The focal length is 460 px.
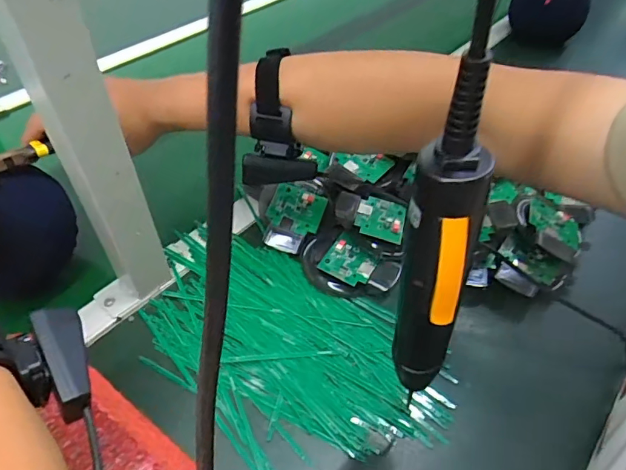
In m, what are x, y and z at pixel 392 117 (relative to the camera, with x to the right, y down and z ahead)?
(0.064, -0.094, 0.368)

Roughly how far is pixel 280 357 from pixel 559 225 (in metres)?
0.33

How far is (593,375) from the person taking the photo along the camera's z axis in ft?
1.42

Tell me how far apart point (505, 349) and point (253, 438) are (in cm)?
25.7

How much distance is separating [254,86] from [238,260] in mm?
200

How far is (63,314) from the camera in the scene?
303mm

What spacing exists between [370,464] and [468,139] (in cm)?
28.9

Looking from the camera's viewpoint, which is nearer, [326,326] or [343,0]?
[326,326]

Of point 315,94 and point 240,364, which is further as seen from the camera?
point 240,364

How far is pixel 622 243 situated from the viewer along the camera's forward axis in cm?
49.8

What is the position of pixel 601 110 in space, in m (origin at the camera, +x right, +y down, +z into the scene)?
(0.197, -0.085, 0.312)

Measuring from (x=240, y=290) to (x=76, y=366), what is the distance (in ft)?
0.68

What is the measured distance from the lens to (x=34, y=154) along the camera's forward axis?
41.5 centimetres

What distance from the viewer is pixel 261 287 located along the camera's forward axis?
18.83 inches

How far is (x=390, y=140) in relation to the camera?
387 millimetres

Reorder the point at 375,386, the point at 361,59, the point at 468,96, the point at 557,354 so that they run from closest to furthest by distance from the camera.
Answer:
the point at 468,96 → the point at 361,59 → the point at 375,386 → the point at 557,354

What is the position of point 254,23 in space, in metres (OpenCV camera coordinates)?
(-0.137, -0.493, 1.077)

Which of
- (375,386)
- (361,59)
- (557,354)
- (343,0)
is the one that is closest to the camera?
(361,59)

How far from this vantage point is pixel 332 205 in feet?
1.71

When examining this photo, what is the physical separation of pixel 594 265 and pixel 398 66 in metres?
0.32

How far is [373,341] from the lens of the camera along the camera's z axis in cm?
43.7

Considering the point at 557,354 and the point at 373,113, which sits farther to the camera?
the point at 557,354

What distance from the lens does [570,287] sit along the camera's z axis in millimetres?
480
